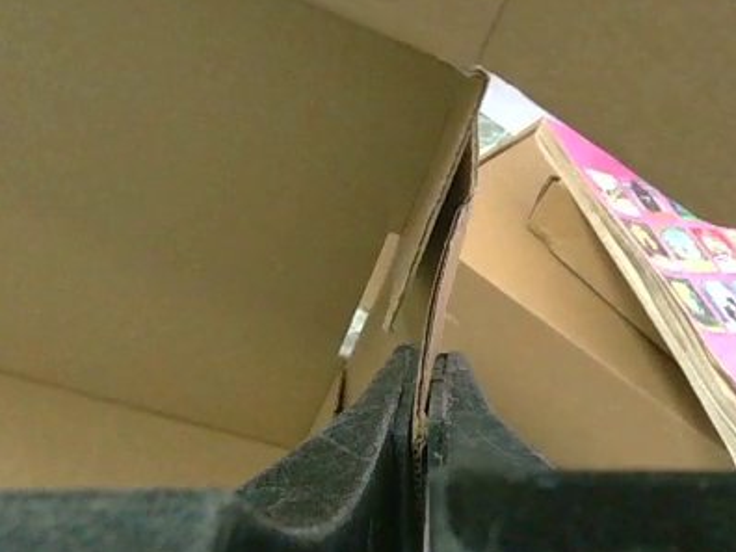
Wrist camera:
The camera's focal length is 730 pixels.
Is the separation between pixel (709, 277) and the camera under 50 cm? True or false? True
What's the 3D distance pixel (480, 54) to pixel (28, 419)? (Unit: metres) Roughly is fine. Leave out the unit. 0.21
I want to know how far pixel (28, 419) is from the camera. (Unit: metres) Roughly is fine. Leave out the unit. 0.25
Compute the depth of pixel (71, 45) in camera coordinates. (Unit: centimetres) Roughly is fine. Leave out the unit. 18
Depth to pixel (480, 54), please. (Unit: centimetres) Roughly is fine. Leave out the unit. 10
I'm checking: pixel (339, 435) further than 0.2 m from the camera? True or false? False
